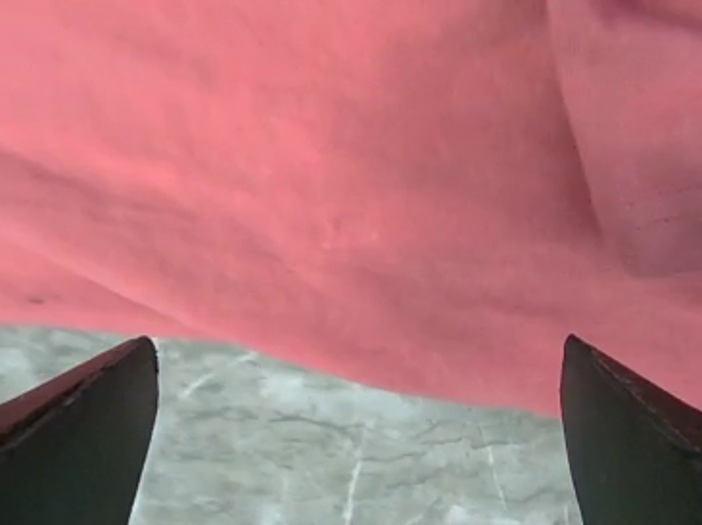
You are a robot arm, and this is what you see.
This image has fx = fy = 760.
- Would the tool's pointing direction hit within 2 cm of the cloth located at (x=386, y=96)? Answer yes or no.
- Yes.
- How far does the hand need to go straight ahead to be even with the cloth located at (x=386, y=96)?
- Approx. 7.2 cm.
